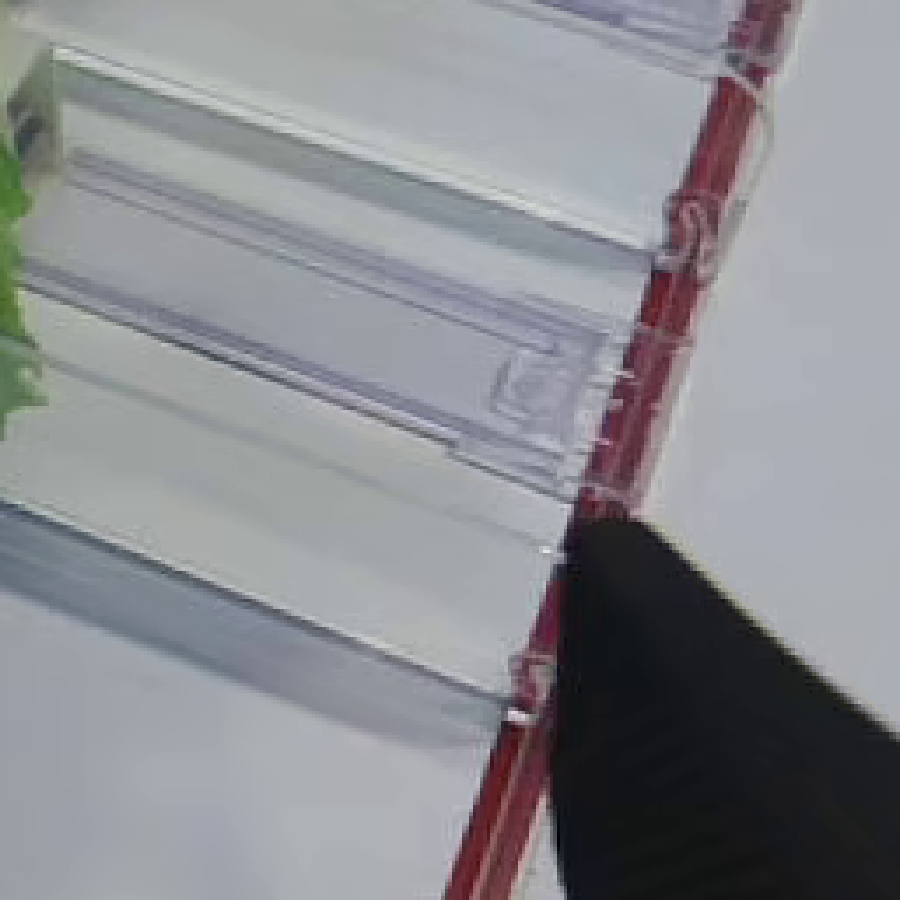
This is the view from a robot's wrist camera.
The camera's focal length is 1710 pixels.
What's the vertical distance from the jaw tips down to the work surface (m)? roughly 0.171 m
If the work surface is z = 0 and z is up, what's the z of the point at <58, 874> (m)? roughly 0.000 m
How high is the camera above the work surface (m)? roughly 0.285 m
